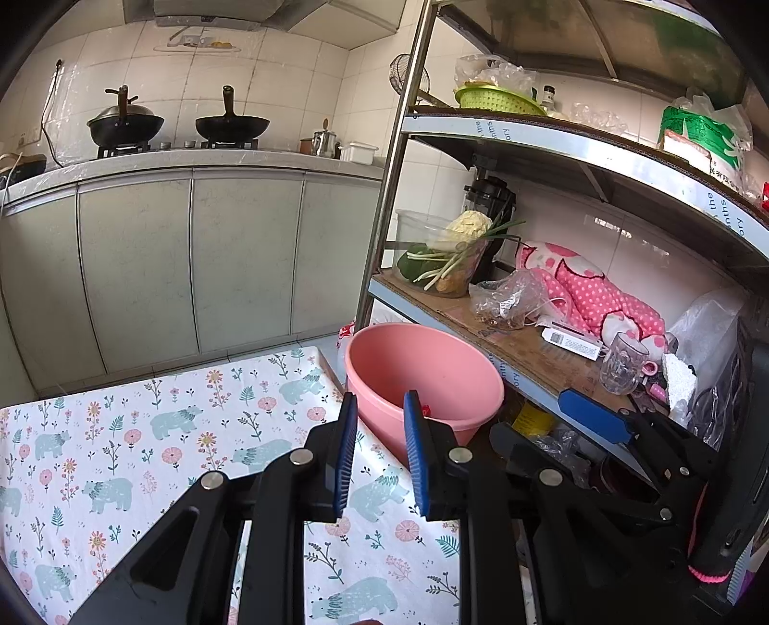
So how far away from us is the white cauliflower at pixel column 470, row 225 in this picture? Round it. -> 60cm
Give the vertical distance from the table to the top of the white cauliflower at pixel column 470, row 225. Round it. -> 23cm
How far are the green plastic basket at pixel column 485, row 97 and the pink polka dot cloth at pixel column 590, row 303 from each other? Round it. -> 50cm
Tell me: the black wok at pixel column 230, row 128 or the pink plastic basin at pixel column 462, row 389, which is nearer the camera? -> the pink plastic basin
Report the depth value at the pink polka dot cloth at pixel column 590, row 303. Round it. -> 56cm
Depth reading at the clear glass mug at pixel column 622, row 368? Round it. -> 38cm
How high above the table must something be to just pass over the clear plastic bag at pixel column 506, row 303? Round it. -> 15cm
